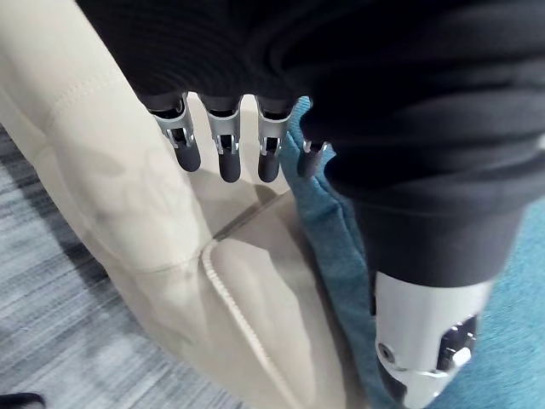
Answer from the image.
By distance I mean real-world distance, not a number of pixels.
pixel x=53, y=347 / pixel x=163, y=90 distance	24.6 inches
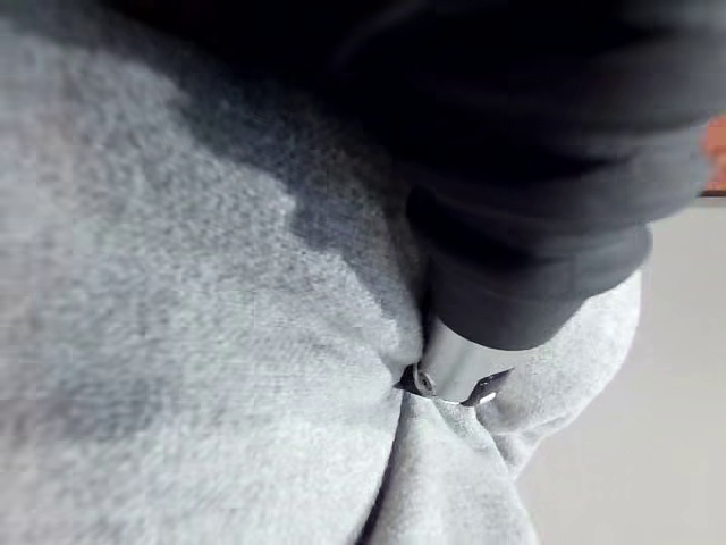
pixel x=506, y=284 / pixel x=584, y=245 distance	0.6 inches
